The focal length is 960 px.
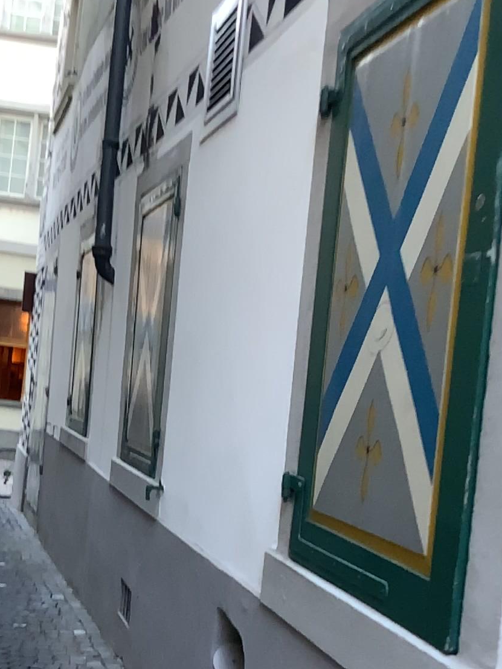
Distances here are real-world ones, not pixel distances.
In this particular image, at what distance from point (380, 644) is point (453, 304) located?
0.78m

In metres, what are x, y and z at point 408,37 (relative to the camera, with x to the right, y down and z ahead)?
(0.38, -0.72, 2.42)

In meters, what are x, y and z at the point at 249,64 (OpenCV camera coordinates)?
(-0.01, -1.01, 3.71)

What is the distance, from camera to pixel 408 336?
7.37 ft

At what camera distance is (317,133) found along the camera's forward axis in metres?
2.82

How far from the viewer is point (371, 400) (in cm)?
239

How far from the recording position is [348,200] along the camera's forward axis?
2.65 meters

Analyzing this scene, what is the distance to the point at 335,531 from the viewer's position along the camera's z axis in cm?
249

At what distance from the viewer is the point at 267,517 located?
304cm

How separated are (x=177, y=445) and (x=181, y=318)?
0.57 meters

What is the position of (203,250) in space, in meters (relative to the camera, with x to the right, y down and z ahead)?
(-0.20, -0.35, 4.09)

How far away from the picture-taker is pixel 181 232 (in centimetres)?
447

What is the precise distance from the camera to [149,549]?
4391 mm

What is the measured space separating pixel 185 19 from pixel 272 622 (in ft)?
10.7

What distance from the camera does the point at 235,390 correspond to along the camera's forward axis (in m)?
3.48
